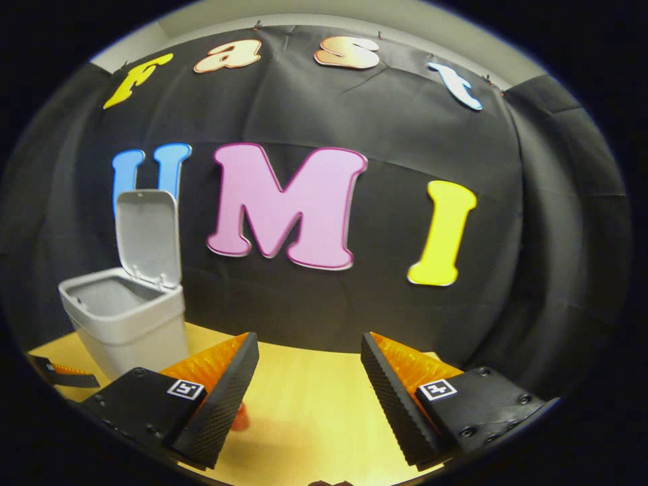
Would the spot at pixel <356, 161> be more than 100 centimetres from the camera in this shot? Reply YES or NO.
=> NO
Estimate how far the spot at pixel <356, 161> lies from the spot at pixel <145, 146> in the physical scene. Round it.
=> 59 centimetres
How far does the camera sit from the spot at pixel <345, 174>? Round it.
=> 44 centimetres
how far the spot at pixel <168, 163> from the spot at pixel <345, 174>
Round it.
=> 46 centimetres
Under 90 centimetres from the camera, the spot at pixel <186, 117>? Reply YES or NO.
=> YES
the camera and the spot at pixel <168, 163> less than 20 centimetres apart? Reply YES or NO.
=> NO
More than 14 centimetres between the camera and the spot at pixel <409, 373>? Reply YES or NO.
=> NO
